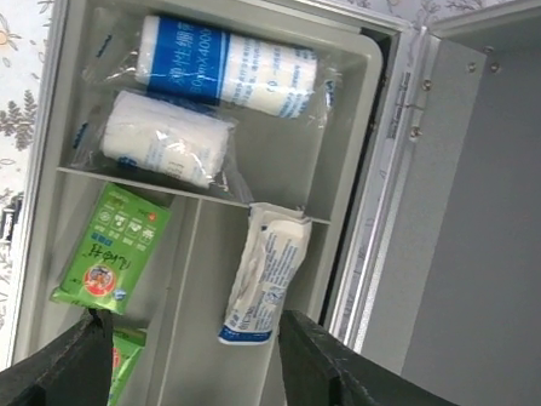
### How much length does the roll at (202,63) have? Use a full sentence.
The length of the roll at (202,63) is about 3.2 in.

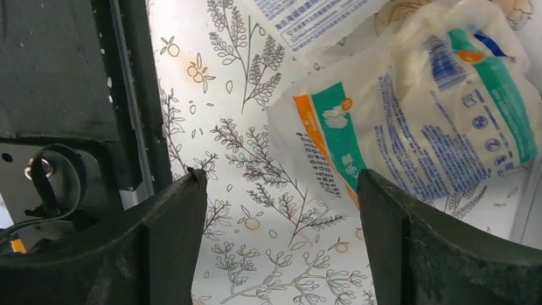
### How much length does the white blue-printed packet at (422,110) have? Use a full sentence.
The length of the white blue-printed packet at (422,110) is about 4.6 in.

